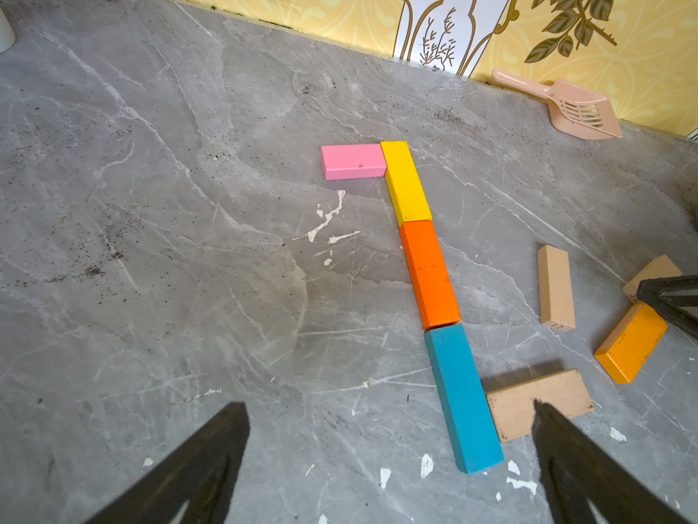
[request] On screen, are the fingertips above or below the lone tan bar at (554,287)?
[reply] below
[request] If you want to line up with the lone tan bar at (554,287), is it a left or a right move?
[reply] right
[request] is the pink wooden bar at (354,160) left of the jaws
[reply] yep
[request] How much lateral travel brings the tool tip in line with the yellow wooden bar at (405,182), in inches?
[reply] 0.8 inches right
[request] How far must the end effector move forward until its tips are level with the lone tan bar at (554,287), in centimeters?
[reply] 16.8 centimeters
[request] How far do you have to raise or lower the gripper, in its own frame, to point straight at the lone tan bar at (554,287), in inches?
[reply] 2.4 inches down
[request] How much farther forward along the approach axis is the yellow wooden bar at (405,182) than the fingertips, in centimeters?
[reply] 22.2 centimeters
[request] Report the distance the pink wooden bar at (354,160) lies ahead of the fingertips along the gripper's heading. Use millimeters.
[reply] 227 millimeters
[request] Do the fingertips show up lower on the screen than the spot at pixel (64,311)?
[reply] yep
